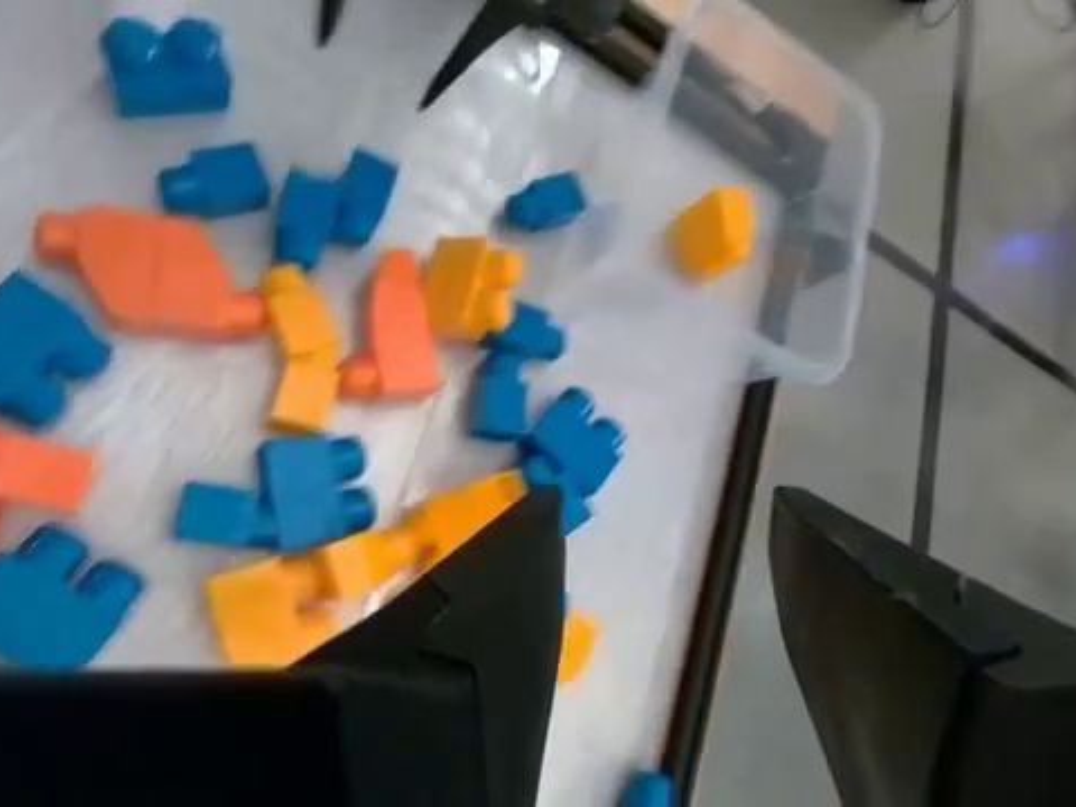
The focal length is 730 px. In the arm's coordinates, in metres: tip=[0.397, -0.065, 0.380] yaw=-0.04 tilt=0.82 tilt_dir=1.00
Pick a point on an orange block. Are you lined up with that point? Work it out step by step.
Orange block: at (142, 256)
Going straight down, the gripper lands at: (302, 614)
Offset right in the picture ≈ -0.111 m
Offset up in the picture ≈ 0.189 m
Picture right, in the arm's axes = (cos(yaw), sin(yaw)) = (cos(-0.04), sin(-0.04)) = (0.999, -0.040)
Picture up, in the arm's axes = (-sin(yaw), cos(yaw)) = (0.040, 0.999)
Move = offset right × picture right + offset up × picture up = -0.111 × (0.999, -0.040) + 0.189 × (0.040, 0.999) = (-0.103, 0.193) m
New position = tip + move = (0.397, -0.065) + (-0.103, 0.193) = (0.294, 0.128) m
Distance to move = √((-0.103)² + 0.193²) = 0.219 m
Lined up (within 0.02 m)? 0.219 ≥ 0.02, so no
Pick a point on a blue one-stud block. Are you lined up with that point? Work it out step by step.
Blue one-stud block: at (19, 344)
Going straight down, the gripper lands at: (302, 614)
Offset right in the picture ≈ -0.155 m
Offset up in the picture ≈ 0.128 m
Picture right, in the arm's axes = (cos(yaw), sin(yaw)) = (cos(-0.04), sin(-0.04)) = (0.999, -0.040)
Picture up, in the arm's axes = (-sin(yaw), cos(yaw)) = (0.040, 0.999)
Move = offset right × picture right + offset up × picture up = -0.155 × (0.999, -0.040) + 0.128 × (0.040, 0.999) = (-0.150, 0.134) m
New position = tip + move = (0.397, -0.065) + (-0.150, 0.134) = (0.247, 0.069) m
Distance to move = √((-0.150)² + 0.134²) = 0.201 m
Lined up (within 0.02 m)? 0.201 ≥ 0.02, so no
